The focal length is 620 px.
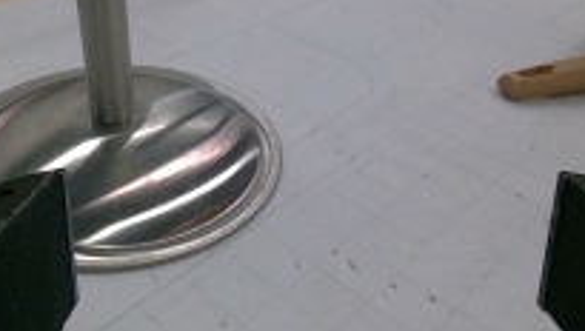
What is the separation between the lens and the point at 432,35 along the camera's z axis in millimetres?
445

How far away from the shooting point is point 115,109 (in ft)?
0.883

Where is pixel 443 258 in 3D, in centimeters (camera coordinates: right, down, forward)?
(5.9, 3.7, 24.9)

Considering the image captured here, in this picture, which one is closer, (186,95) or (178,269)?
(178,269)

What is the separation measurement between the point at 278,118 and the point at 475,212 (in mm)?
109

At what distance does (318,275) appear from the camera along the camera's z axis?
9.14 inches

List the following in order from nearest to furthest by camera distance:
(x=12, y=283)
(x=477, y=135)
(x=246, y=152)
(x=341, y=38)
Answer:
1. (x=12, y=283)
2. (x=246, y=152)
3. (x=477, y=135)
4. (x=341, y=38)

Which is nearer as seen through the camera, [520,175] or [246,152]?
[246,152]

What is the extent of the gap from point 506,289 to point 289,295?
0.083m

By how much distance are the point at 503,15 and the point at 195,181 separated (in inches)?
12.80

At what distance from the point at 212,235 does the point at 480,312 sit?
10.3cm

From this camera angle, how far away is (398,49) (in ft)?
1.367

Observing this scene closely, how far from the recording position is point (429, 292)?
0.763ft

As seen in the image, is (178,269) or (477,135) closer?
(178,269)

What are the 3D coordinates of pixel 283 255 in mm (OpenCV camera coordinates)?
(-4, 35, 239)

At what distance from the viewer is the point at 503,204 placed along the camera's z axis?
0.285 meters

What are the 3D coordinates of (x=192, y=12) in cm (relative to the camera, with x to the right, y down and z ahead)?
(-7.0, -10.5, 42.6)

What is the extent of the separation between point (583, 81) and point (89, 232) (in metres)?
0.296

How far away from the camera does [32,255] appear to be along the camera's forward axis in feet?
0.271

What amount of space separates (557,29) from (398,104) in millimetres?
192

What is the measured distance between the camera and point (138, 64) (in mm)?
353

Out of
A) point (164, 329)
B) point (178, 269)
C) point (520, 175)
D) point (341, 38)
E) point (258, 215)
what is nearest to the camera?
point (164, 329)

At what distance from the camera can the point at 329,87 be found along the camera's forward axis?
1.183 ft
